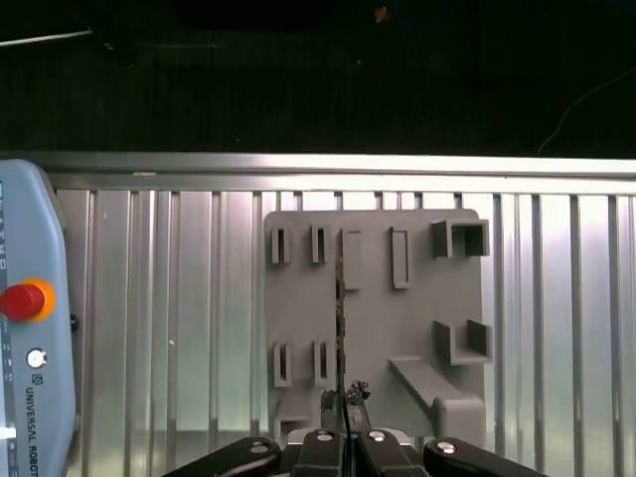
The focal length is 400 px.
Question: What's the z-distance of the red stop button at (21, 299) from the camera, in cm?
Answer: 31.2 cm

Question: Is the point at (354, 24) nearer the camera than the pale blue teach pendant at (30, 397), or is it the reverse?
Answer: the pale blue teach pendant at (30, 397)

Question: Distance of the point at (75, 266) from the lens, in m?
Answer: 0.372 m

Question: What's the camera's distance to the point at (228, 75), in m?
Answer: 1.164 m

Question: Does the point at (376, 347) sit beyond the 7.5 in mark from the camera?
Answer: yes

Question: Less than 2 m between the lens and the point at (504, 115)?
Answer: yes

